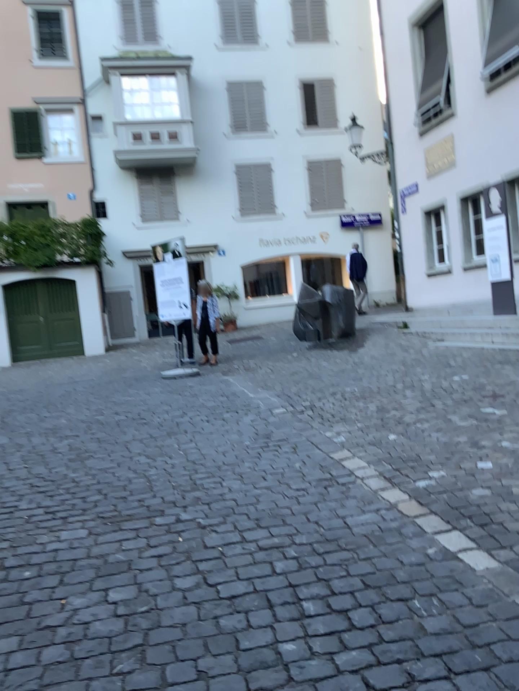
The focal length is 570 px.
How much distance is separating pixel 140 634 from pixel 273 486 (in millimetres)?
1570

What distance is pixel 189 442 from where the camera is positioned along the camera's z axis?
4.78 metres

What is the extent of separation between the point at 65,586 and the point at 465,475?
7.51ft

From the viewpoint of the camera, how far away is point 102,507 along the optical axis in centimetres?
348

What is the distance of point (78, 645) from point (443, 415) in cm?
338

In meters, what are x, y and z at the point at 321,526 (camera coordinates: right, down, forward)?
(0.33, 0.97, 2.96)

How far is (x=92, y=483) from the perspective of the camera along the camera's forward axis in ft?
13.0

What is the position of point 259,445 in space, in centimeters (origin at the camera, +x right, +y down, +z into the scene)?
(1, 85, 455)

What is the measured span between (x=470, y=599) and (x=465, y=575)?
17cm

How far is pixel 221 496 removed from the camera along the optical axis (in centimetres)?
351

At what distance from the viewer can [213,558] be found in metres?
2.70

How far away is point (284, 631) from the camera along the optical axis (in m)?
2.12

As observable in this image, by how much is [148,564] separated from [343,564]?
91 cm

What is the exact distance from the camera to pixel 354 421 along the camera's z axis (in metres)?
4.89

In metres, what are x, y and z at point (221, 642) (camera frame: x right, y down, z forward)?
(-0.13, 1.11, 2.08)

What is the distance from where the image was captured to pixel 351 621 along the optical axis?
2145 millimetres

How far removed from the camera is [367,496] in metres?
3.29
